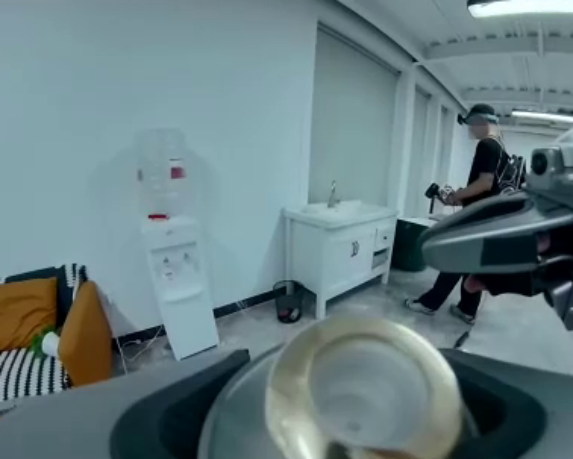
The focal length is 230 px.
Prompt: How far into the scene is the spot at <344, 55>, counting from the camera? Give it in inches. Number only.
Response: 84.2

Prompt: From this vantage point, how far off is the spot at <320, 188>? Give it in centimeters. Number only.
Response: 232.3

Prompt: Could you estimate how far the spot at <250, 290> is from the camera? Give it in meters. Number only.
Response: 1.995

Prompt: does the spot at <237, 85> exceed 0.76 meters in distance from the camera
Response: yes

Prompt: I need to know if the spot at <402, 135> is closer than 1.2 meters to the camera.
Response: no

